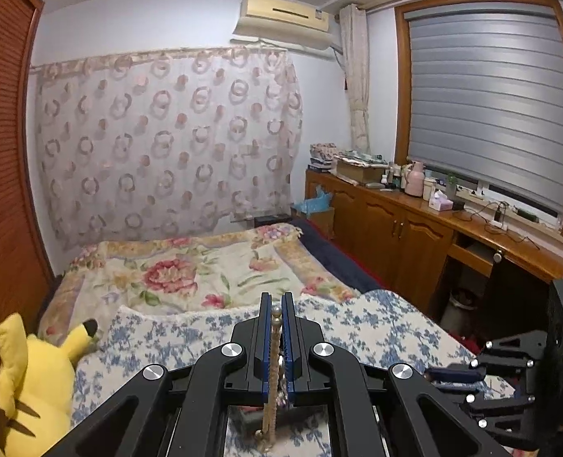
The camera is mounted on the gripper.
Estimate depth: point x=213, y=207. Reply in plain English.
7.0 ft.
Report the depth value at point x=67, y=199. Reply in plain English.
The camera is 4.9 ft from point x=67, y=199.
What is the depth value of point x=464, y=277? Reply in plain English.
It's roughly 4.4 ft from the lens.
Depth check: which is nearer the camera, point x=222, y=253 or point x=267, y=112? Reply in plain English.
Point x=222, y=253 is in front.
Is the gap between the camera and point x=67, y=188 smaller than 2.6 ft?
No
Taking 2 ft as the threshold, is point x=424, y=94 beyond it from the camera?
Yes
